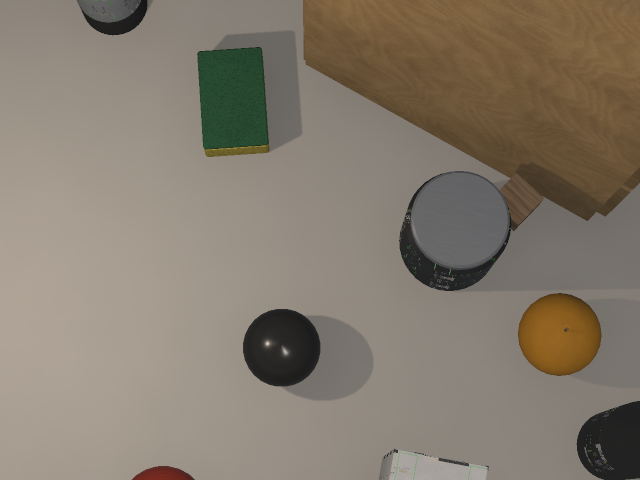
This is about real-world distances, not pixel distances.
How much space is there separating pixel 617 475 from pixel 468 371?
0.171 metres

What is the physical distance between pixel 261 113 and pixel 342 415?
273mm

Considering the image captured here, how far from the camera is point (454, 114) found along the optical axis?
1.370 m

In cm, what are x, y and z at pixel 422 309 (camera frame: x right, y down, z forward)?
(9.0, 6.1, 144.6)

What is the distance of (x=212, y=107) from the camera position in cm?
143.6

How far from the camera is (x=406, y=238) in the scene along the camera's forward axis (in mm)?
1365

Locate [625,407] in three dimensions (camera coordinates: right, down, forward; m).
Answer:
(0.240, 0.132, 1.290)

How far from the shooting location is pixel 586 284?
57.11 inches

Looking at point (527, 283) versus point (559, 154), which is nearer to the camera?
point (559, 154)

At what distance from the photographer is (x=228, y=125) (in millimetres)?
1433

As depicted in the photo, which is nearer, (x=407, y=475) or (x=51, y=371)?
(x=407, y=475)

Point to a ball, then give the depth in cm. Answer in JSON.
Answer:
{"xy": [281, 347], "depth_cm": 137.3}

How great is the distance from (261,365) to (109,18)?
0.332m

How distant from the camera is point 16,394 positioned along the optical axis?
1.432m

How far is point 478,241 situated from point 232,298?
0.791 feet

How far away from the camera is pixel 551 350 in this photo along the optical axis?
4.528ft

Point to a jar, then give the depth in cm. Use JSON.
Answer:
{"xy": [454, 230], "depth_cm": 133.2}

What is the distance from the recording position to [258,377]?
4.580ft
